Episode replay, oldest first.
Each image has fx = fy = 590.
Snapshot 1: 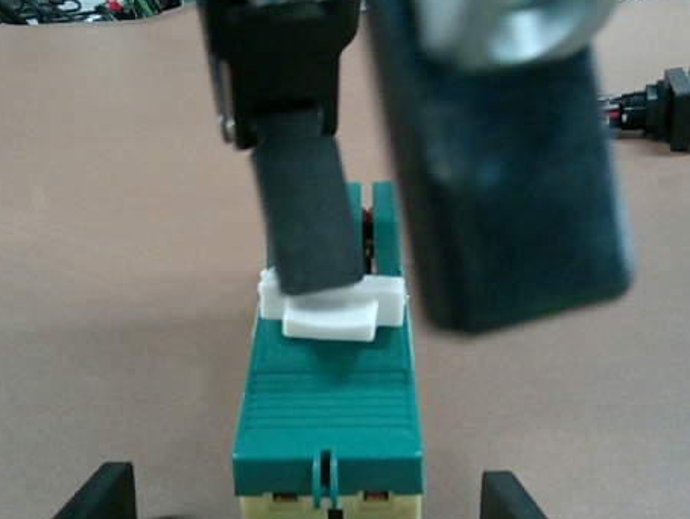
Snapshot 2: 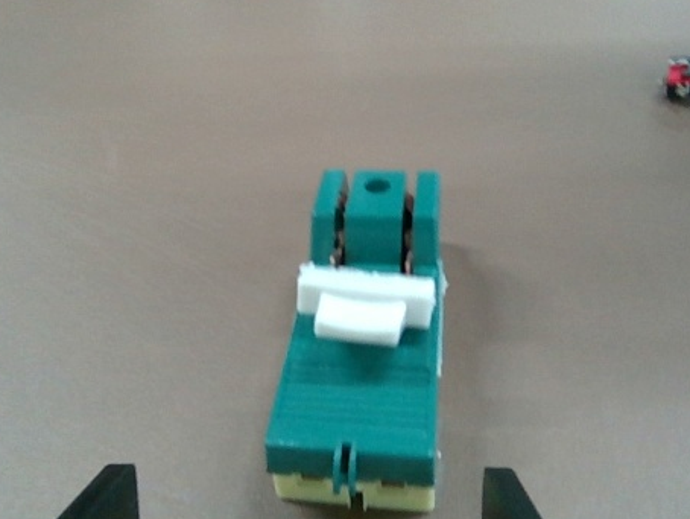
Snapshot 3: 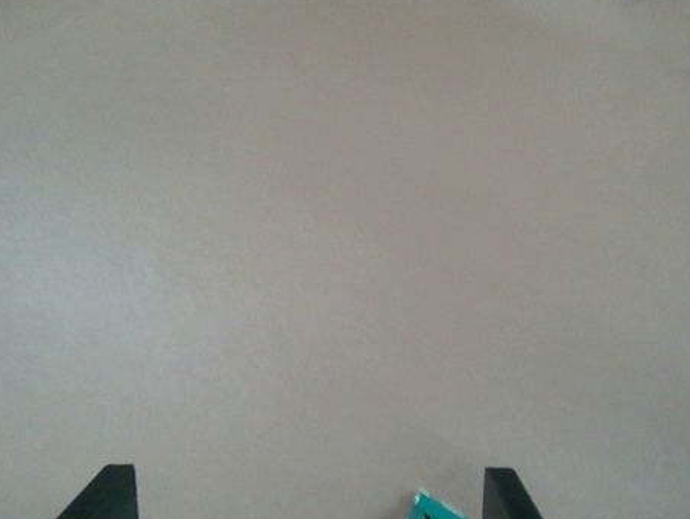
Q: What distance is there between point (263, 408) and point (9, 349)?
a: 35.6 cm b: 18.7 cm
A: b
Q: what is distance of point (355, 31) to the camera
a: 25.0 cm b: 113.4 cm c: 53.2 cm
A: c
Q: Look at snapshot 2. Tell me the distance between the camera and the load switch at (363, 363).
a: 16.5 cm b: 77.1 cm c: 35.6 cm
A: a
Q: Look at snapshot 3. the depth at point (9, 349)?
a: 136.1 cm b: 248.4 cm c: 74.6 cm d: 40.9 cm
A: d
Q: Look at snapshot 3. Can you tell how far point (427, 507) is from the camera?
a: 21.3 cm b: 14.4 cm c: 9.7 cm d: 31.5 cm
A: d
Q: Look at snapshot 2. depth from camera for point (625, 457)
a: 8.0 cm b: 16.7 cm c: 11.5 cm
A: b
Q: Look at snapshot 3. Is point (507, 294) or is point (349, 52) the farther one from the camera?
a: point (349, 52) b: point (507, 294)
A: a
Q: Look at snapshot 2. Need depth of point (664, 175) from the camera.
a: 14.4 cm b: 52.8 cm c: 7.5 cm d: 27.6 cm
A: d
